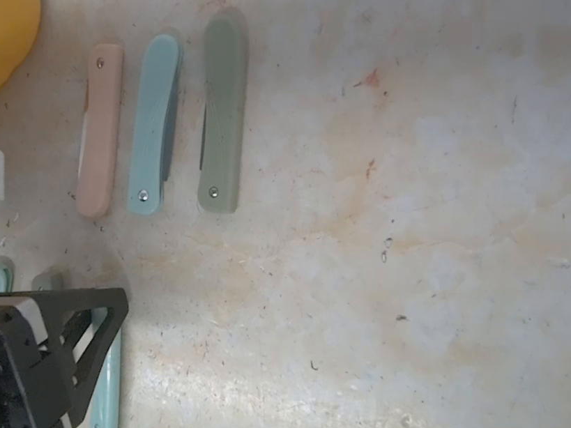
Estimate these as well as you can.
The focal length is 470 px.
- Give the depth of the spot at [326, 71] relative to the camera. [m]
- Approx. 0.253 m
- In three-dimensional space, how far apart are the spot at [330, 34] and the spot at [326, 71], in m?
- Approx. 0.017 m
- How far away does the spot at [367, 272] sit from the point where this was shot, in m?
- Approx. 0.255 m
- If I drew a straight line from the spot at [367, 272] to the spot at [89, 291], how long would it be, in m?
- Approx. 0.146 m
